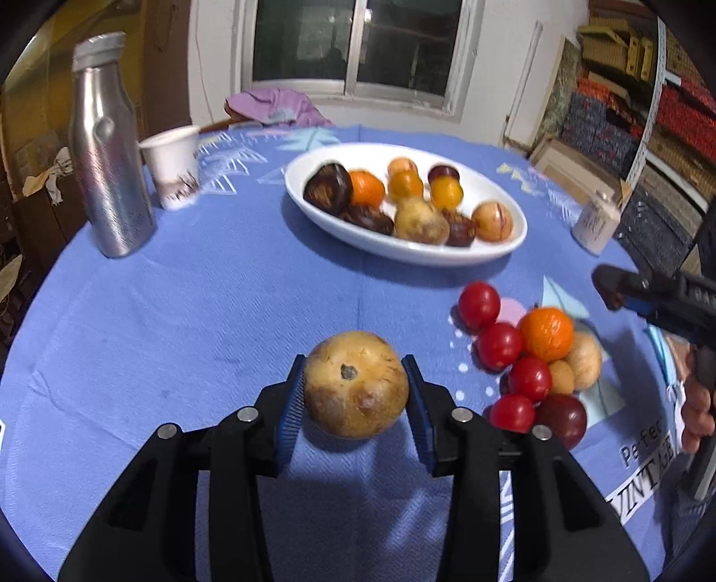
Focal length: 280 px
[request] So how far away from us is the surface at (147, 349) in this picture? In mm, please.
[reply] 139
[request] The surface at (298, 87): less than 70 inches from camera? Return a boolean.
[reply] true
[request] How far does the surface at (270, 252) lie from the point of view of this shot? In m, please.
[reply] 0.214
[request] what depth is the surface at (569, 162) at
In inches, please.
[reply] 37.4
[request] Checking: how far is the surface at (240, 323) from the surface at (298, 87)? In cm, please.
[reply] 144.4
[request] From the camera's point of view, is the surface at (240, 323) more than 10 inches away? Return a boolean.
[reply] false
